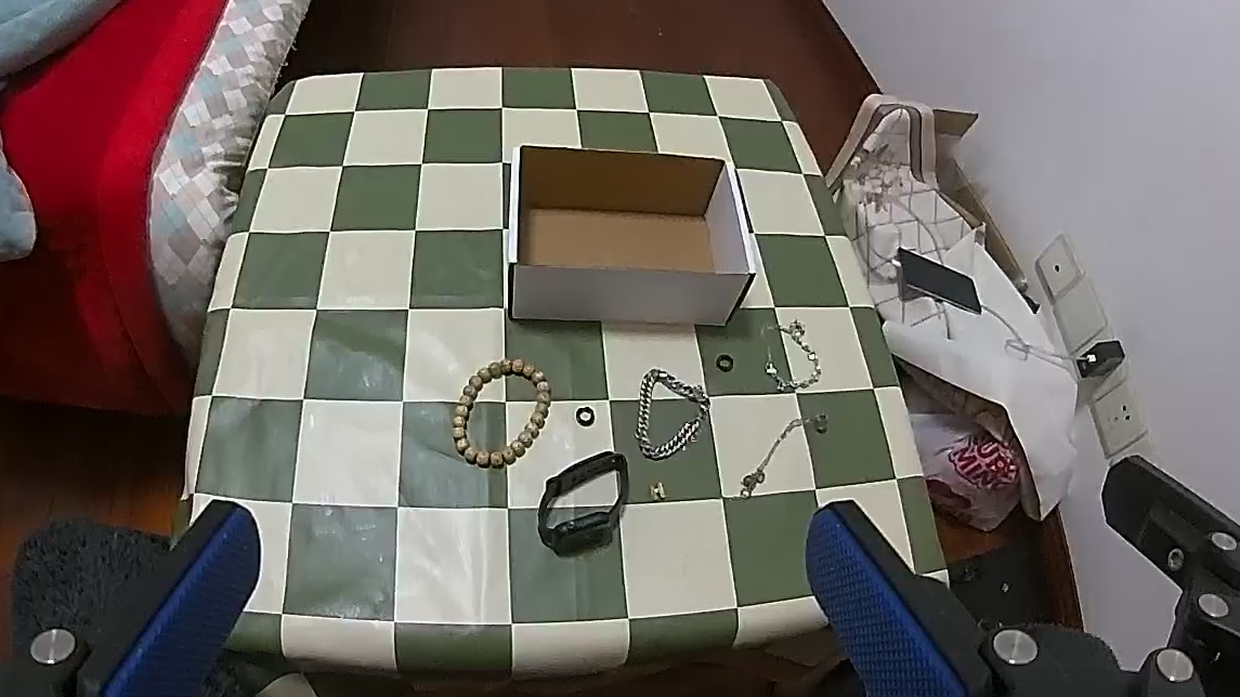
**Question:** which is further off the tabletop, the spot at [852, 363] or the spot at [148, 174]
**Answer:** the spot at [148, 174]

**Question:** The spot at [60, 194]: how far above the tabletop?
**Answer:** 4.8 cm

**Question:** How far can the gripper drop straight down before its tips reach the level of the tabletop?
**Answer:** 31.6 cm

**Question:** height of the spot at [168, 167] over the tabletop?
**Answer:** 2.4 cm

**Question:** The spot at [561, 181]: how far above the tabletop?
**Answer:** 3.6 cm

